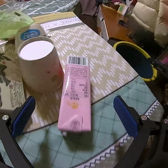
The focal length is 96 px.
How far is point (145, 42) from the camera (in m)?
0.460
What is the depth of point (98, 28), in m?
1.538
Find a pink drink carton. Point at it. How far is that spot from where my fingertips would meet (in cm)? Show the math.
Where the fingertips would meet: at (72, 96), depth ≈ 13.1 cm
Pink drink carton: at (76, 94), depth ≈ 12.1 cm
Forward = object depth - fingertip depth = 12.1 - 13.1 = -1.0 cm
Right of the fingertips ≈ 0.5 cm
Down from the fingertips ≈ -0.5 cm
Distance = √(forward² + right² + down²) = √((-1.0)² + 0.5² + (-0.5)²) = 1.2 cm
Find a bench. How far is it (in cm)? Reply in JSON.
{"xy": [104, 60], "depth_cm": 23.8}
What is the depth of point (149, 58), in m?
0.255
